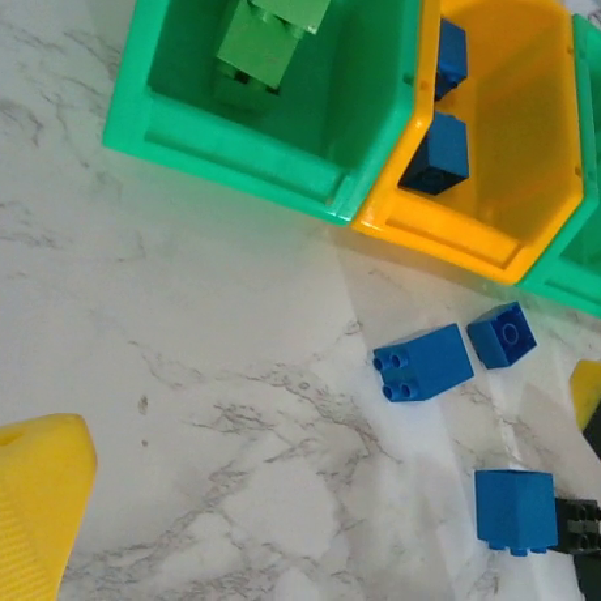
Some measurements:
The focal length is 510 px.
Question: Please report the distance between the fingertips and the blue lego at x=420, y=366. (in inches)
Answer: Around 6.8 in

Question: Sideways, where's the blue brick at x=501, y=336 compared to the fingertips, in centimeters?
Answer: 9.2 cm right

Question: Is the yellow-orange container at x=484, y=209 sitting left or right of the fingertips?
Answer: Right

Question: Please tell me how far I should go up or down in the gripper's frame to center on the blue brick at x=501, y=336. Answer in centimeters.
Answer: 10.9 cm down

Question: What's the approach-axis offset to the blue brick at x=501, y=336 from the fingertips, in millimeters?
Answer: Around 191 mm

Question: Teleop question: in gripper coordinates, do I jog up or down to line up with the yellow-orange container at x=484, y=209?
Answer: Down

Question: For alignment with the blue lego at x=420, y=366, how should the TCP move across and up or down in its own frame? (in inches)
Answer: 1.4 in right / 3.7 in down

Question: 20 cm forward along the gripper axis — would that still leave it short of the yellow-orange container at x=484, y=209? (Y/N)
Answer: Y

